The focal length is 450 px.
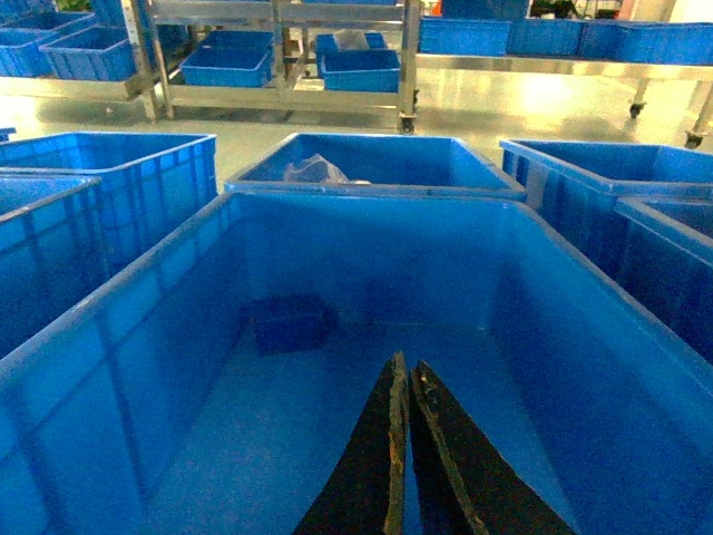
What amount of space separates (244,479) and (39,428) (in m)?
0.164

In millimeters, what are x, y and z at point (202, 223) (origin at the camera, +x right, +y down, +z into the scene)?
(-142, -48, 388)

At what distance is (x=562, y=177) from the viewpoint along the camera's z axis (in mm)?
628

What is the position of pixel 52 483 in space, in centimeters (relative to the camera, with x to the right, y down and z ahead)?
(-14.5, 9.5, 20.8)

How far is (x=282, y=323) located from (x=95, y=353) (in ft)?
0.763

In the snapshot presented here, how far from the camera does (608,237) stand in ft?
1.677

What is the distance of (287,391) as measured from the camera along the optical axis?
1.397 ft

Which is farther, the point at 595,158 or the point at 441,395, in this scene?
the point at 595,158

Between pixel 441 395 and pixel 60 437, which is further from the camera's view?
pixel 60 437

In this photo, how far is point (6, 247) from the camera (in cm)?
38.4

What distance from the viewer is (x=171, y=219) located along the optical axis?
74.0cm

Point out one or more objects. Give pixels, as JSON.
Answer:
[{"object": "clear plastic bag", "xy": [316, 169]}, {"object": "blue bin", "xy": [469, 202]}]

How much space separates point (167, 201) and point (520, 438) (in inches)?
24.71

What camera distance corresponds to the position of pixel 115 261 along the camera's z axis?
577mm

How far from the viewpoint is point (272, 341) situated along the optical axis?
1.538ft

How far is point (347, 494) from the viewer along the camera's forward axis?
62mm

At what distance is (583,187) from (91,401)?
55.7cm

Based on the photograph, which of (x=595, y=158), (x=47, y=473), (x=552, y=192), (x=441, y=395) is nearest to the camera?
(x=441, y=395)
